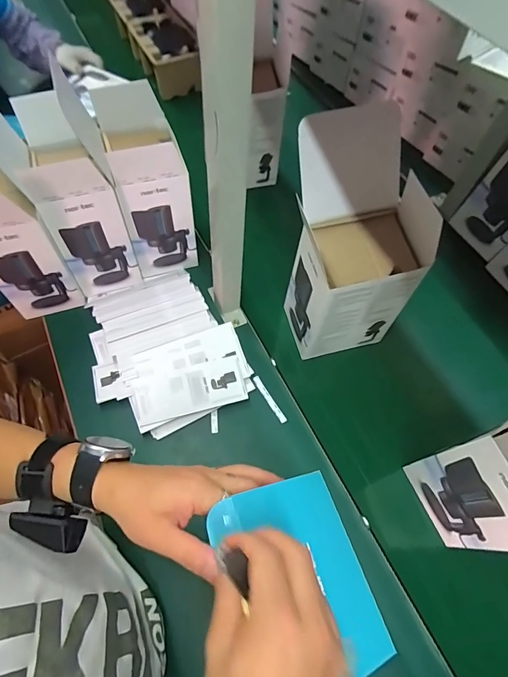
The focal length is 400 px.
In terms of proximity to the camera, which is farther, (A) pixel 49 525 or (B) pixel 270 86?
(B) pixel 270 86

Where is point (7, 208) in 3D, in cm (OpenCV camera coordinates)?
(-32.2, -17.0, 48.3)

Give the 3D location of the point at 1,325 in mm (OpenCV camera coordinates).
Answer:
(-628, -35, 933)

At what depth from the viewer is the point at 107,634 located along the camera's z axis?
361 mm

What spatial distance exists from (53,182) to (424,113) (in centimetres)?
82.8

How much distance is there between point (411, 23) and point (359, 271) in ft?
1.997

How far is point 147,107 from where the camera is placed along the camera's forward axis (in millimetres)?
618

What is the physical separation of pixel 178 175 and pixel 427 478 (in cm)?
56.9

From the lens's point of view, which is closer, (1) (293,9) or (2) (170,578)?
(2) (170,578)

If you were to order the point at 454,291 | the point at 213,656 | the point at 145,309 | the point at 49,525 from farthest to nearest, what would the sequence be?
the point at 454,291, the point at 145,309, the point at 49,525, the point at 213,656

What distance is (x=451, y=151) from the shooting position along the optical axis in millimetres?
896

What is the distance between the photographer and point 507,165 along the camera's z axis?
705mm

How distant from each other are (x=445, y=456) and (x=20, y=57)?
4.265 ft

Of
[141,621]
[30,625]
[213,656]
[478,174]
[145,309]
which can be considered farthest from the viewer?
[478,174]

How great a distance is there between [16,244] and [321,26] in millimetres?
960

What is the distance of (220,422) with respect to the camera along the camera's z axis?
2.165ft

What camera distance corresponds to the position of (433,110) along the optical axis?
88.4 centimetres

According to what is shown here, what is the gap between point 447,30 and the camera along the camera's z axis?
0.714m

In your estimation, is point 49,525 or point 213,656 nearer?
point 213,656

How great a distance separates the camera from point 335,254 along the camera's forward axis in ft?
1.763

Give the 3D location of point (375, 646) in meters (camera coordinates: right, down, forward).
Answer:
(0.095, 0.246, 0.340)

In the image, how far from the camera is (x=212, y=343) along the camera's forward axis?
67.7 centimetres

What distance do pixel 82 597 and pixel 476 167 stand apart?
90.2 cm
